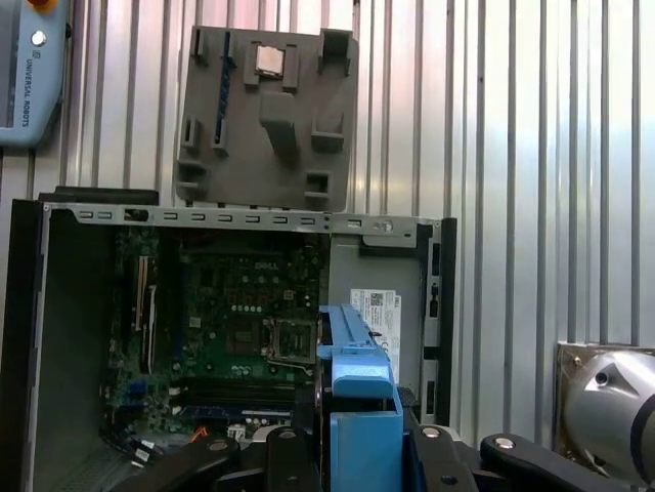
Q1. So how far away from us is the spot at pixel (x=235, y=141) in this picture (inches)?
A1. Approximately 19.5 in

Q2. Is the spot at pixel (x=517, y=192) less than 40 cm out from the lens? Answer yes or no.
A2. No

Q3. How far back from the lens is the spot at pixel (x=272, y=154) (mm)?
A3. Approximately 495 mm

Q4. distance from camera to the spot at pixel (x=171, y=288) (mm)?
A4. Approximately 443 mm

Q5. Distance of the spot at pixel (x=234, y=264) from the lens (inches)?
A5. Approximately 18.8 in

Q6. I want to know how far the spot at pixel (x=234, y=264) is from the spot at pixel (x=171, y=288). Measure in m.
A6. Approximately 0.075 m

